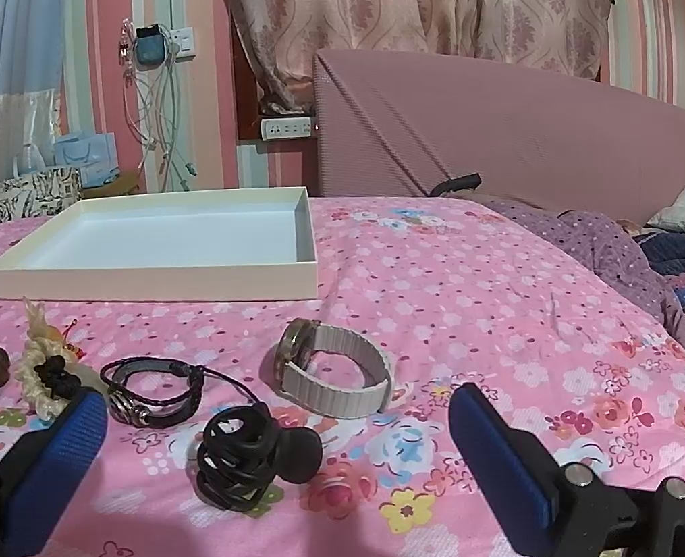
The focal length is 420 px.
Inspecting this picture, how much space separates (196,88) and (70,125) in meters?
0.420

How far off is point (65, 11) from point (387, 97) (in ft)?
3.295

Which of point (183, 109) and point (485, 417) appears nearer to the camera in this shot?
point (485, 417)

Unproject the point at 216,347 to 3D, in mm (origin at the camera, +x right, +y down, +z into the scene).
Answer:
(-87, 49, 279)

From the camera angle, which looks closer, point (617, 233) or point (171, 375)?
point (171, 375)

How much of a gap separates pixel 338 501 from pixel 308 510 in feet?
0.047

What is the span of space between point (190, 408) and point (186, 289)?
0.443 feet

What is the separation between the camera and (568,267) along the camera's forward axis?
414 millimetres

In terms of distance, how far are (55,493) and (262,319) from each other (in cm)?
25.3

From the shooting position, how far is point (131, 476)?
0.167 metres

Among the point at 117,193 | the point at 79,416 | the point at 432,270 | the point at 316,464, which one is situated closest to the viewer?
the point at 79,416

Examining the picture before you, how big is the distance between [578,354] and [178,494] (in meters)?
0.277

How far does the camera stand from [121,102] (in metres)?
1.020

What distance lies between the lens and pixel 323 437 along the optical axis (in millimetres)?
208

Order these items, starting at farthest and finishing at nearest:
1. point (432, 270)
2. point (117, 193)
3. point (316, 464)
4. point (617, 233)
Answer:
point (117, 193)
point (617, 233)
point (432, 270)
point (316, 464)

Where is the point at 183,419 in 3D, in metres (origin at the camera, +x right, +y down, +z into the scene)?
(-0.086, 0.080, 0.210)

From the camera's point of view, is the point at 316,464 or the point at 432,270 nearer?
the point at 316,464

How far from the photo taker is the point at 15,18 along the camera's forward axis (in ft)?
2.038

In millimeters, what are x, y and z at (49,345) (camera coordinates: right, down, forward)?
(-170, 42, 199)

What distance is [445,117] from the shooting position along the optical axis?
3.669 feet

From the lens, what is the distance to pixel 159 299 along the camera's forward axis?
327 millimetres

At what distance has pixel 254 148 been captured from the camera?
116.1 centimetres

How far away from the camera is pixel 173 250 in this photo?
428 millimetres
